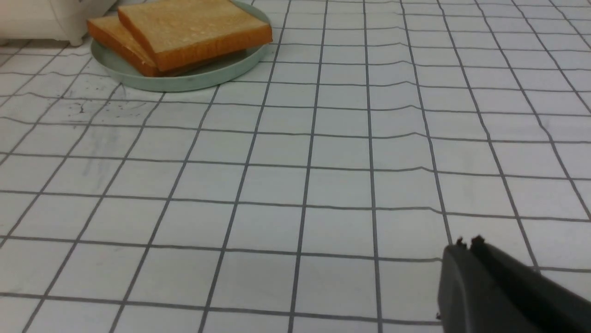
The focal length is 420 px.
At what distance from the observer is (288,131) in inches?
13.80

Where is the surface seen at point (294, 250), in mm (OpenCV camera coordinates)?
(-6, 48, 263)

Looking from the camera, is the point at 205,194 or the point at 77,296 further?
the point at 205,194

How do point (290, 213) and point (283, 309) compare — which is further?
point (290, 213)

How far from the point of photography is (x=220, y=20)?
0.42 m

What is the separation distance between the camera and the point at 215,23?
41.1 centimetres

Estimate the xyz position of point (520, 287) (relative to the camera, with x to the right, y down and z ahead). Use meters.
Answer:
(0.045, 0.024, 0.088)

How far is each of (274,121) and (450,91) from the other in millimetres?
167

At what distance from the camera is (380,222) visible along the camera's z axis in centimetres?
27.8

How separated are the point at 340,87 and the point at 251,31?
101 millimetres

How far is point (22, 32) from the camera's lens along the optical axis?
43.5 cm

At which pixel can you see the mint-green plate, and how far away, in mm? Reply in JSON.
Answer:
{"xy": [179, 82], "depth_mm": 381}

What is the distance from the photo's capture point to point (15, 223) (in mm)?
284

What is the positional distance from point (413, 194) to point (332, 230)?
0.218 feet

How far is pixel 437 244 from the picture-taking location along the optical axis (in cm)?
26.3

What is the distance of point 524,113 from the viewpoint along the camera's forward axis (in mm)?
360

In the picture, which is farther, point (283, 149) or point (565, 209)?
point (283, 149)

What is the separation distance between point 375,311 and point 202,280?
102 millimetres
